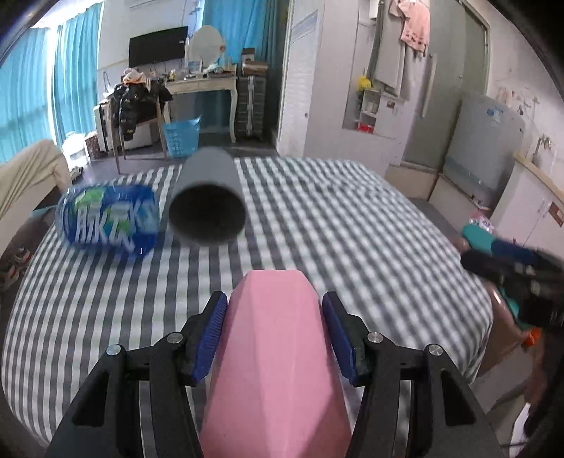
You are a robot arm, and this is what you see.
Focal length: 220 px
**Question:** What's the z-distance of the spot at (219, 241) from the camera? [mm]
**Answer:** Looks like 203 mm.

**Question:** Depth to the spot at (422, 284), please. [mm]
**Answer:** 183 mm from the camera.

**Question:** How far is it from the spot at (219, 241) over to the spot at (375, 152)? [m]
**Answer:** Roughly 1.299 m.

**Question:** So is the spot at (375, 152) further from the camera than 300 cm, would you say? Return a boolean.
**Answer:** False

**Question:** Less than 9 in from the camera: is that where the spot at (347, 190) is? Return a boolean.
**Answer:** False

